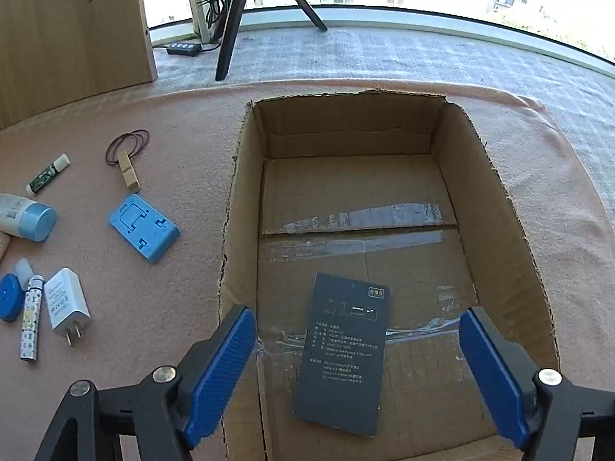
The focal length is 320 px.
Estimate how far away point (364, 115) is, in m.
0.253
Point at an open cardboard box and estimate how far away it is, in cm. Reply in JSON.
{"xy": [491, 186], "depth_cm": 20.3}
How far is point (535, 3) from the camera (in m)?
0.436
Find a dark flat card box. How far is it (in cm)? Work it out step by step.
Position in the image: (347, 353)
Edge pixels: (303, 348), (384, 360)
Apparent size = √((384 − 303)² + (360 − 348)²) = 82 px
Physical size ≈ 5.1 cm
Distance from the camera = focal length × physical size / apparent size = 320 × 5.1 / 82 = 19.9 cm
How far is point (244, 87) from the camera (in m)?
0.340
